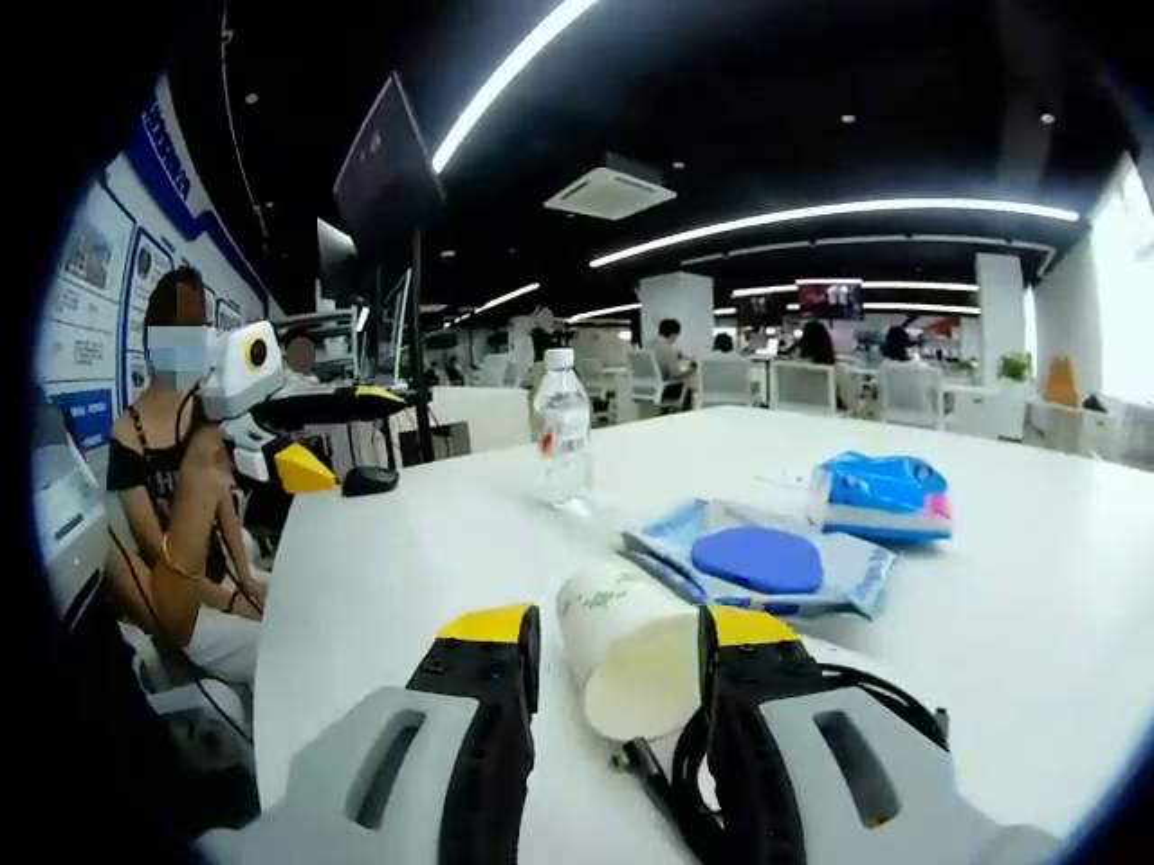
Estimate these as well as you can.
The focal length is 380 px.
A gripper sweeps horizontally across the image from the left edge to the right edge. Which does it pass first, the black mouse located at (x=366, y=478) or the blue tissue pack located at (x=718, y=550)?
The black mouse
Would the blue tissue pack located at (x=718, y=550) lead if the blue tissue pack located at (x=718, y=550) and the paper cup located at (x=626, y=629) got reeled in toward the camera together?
No
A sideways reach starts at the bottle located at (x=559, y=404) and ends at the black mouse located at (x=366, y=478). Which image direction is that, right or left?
Left
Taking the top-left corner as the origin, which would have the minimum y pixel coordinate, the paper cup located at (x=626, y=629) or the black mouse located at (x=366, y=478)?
The black mouse
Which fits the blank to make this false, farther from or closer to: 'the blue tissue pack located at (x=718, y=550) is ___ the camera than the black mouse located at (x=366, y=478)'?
Farther from
